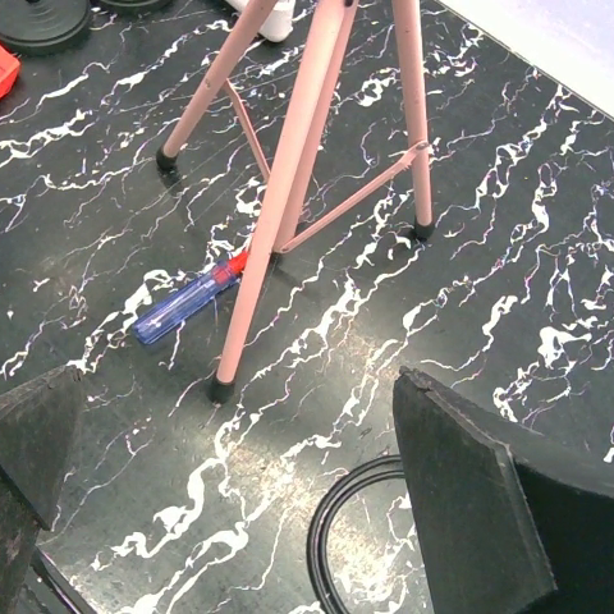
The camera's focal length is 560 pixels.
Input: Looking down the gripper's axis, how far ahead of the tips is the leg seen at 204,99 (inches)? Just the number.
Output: 11.7
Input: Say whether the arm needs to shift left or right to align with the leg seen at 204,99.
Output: left
